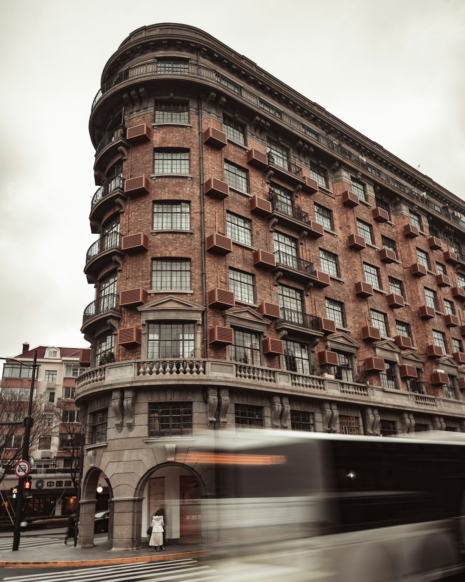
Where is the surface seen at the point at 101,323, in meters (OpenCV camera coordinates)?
(-7.29, 1.82, 26.53)

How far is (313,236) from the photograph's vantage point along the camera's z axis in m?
33.0

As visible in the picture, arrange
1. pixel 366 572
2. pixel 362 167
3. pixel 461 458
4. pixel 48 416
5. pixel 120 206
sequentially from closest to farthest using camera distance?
pixel 366 572 < pixel 461 458 < pixel 120 206 < pixel 362 167 < pixel 48 416

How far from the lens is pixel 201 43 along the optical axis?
30609 mm

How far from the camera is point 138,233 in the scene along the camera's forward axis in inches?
1030

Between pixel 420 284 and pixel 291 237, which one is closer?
pixel 291 237

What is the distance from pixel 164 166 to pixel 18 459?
3708cm

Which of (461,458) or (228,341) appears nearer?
(461,458)

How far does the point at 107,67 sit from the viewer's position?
106ft

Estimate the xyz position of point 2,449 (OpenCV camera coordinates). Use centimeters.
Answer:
(-1999, 1370, 4147)

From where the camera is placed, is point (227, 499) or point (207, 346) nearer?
point (227, 499)

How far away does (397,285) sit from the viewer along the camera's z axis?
128ft

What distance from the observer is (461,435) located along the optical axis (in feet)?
41.8

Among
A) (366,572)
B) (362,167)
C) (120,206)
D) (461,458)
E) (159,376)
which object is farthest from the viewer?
(362,167)

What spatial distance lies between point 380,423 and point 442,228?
2431 centimetres

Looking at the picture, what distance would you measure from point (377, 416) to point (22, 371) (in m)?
46.5

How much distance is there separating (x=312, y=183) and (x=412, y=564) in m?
27.7

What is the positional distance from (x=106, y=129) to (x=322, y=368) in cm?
2122

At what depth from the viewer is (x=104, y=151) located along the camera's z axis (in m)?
29.9

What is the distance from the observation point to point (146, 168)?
27953 millimetres

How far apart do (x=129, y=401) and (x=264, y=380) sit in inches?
275

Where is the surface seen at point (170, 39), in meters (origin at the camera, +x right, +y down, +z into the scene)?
(-3.93, -15.90, 30.28)

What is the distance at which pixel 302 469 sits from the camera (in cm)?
909
